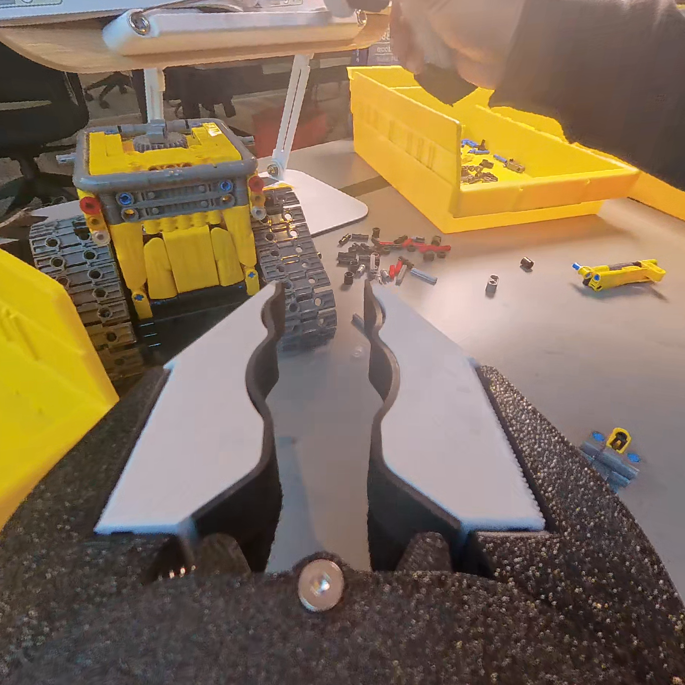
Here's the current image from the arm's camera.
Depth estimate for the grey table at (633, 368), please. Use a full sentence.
From the viewpoint of this photo, the grey table at (633, 368) is 27 centimeters away.
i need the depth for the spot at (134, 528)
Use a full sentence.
From where the picture was taken, the spot at (134, 528) is about 6 centimeters away.
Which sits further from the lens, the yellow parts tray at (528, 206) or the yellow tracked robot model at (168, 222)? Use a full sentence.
Seen from the camera, of the yellow tracked robot model at (168, 222) and the yellow parts tray at (528, 206) the further one is the yellow parts tray.
